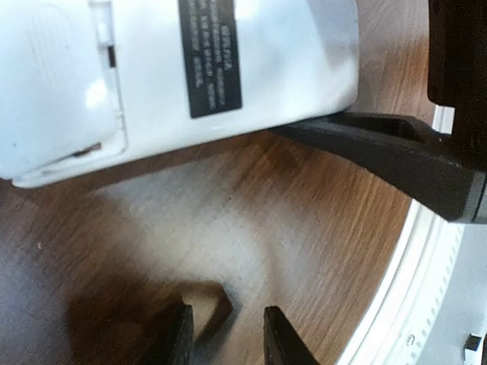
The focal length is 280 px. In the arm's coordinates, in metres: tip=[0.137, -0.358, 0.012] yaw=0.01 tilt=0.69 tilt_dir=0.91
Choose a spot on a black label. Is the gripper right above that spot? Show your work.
Black label: at (206, 3)
Spot straight below the gripper: (217, 309)
Offset right in the picture ≈ -0.023 m
Offset up in the picture ≈ 0.092 m
Picture right, in the arm's axes = (cos(yaw), sin(yaw)) = (cos(0.01), sin(0.01)) = (1.000, 0.010)
Picture up, in the arm's axes = (-sin(yaw), cos(yaw)) = (-0.010, 1.000)
Move = offset right * picture right + offset up * picture up = -0.023 * (1.000, 0.010) + 0.092 * (-0.010, 1.000) = (-0.024, 0.092) m
New position = tip + move = (0.137, -0.358) + (-0.024, 0.092) = (0.113, -0.266) m
Length of the move = sqrt((-0.024)^2 + 0.092^2) = 0.095 m
Lined up (within 0.02 m)? 0.095 >= 0.02, so no
